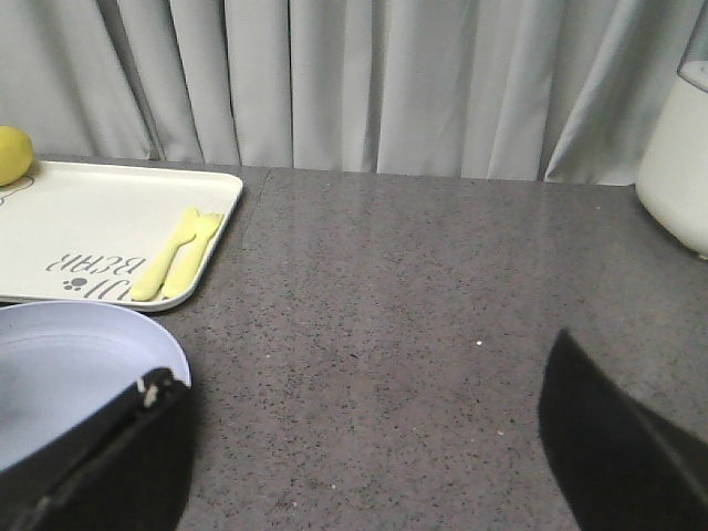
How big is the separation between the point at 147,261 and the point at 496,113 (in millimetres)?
450

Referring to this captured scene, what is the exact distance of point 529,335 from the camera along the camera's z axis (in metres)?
0.468

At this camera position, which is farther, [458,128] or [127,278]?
[458,128]

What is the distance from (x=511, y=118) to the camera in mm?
682

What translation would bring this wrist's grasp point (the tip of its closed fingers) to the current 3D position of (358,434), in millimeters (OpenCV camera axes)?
(3, 91, 255)

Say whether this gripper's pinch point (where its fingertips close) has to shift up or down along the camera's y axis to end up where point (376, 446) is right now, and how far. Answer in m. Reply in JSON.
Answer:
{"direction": "down", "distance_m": 0.097}

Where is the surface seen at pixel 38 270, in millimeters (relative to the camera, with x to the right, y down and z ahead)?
(-289, 16, 508)

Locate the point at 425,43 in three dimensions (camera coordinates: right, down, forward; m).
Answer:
(0.088, -0.246, 0.645)

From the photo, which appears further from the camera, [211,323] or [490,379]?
[211,323]

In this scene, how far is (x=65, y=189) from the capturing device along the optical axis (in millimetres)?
644

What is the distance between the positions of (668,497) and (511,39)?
0.639 meters

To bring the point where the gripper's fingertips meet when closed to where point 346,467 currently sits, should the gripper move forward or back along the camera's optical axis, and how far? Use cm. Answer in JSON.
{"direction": "forward", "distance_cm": 23.3}

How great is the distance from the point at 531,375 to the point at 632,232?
299 mm

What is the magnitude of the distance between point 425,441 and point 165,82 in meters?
0.534

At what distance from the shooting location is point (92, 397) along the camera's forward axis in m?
0.385

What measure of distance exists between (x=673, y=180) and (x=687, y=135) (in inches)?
1.93

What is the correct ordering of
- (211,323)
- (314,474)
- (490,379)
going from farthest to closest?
(211,323)
(490,379)
(314,474)

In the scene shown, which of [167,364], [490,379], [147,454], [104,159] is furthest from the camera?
[104,159]

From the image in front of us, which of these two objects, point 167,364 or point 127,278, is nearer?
point 167,364

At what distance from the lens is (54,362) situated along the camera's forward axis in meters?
0.409

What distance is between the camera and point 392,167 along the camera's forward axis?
738 millimetres

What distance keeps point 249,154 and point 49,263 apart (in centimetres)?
29.8

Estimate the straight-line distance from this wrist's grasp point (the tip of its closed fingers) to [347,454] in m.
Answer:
0.261

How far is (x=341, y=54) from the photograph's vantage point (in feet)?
2.211

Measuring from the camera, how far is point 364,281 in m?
0.524

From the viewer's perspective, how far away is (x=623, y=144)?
2.396 feet

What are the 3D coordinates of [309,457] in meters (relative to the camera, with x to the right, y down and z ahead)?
(-0.027, 0.132, 0.354)
